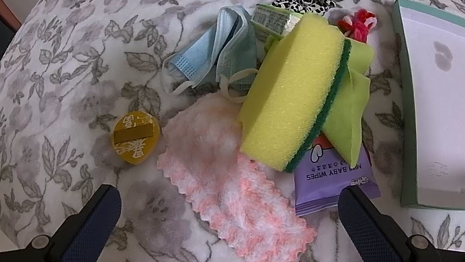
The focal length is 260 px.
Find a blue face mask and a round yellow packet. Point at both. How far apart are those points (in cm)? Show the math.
Blue face mask: at (225, 51), depth ≈ 23.2 cm
Round yellow packet: at (136, 130), depth ≈ 23.5 cm
Difference in the image plane ≈ 11.2 cm
Depth difference = 23.5 - 23.2 = 0.3 cm
Straight-line distance = √(difference in the image plane² + depth difference²) = √(11.2² + 0.3²) = 11.2 cm
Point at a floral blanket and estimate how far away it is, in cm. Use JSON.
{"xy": [83, 62], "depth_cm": 31.3}
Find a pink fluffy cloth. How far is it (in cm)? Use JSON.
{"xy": [223, 184], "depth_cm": 18.5}
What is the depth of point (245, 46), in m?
0.236
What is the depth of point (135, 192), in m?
0.228
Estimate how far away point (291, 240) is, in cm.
18.1
